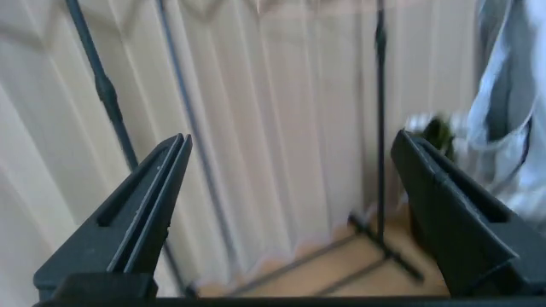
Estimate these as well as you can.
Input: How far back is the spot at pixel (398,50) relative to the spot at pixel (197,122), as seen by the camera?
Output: around 7.7 inches
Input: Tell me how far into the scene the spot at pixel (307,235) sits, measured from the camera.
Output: around 48.2 inches
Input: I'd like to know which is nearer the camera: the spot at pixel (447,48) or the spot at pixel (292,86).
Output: the spot at pixel (292,86)
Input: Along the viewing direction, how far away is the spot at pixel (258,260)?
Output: around 45.8 inches
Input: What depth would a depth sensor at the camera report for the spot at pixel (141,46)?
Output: around 30.1 inches
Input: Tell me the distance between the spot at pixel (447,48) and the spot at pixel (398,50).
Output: around 10.6 inches
